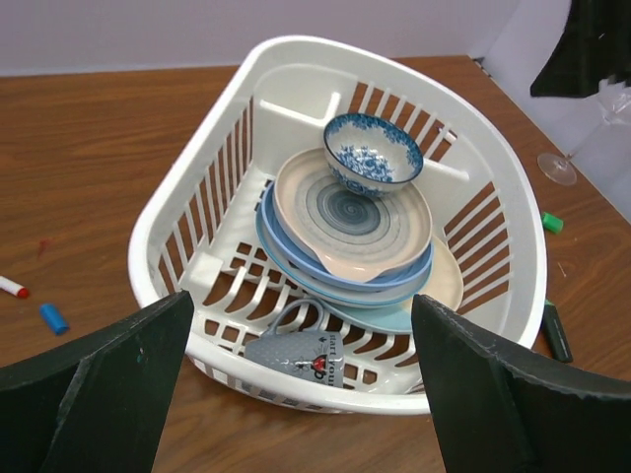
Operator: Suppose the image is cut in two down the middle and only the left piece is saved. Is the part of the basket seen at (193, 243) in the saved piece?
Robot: Yes
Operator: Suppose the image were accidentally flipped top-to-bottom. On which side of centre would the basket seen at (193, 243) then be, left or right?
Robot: Left
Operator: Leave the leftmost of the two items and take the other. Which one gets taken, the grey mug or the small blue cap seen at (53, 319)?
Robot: The grey mug
